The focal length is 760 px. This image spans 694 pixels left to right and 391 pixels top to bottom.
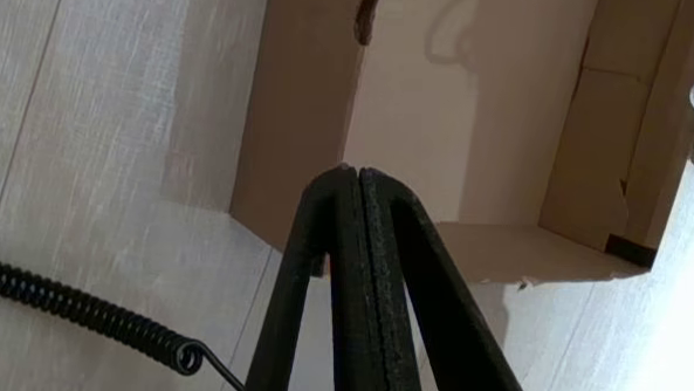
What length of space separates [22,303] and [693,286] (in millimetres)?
771

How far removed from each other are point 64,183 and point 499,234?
374 millimetres

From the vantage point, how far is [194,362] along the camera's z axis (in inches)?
17.58

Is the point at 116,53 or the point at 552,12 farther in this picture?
the point at 552,12

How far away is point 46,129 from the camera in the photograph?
0.461 m

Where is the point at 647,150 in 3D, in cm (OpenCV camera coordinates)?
(24.6, -3.6, 64.8)

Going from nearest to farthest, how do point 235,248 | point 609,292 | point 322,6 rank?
point 322,6 < point 235,248 < point 609,292

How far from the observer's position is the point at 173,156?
513 mm

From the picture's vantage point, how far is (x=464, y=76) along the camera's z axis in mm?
632

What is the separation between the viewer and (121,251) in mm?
512

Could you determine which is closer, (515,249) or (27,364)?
(27,364)

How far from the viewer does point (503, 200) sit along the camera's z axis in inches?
27.50

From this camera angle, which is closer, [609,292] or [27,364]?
[27,364]

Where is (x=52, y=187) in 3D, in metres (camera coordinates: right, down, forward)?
(-0.188, -0.005, 0.473)

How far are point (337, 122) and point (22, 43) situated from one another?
7.54 inches

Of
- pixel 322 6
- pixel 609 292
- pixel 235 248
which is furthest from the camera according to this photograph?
pixel 609 292

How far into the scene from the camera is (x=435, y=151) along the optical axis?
63.7cm

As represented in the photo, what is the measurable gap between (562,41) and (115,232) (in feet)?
1.367

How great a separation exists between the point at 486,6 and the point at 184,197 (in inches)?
11.31

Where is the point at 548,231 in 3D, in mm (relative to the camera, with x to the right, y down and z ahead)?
(184, 34, 718)

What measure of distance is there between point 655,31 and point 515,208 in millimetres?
189

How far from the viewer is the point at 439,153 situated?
0.639 metres

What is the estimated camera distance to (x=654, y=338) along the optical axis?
92.3cm
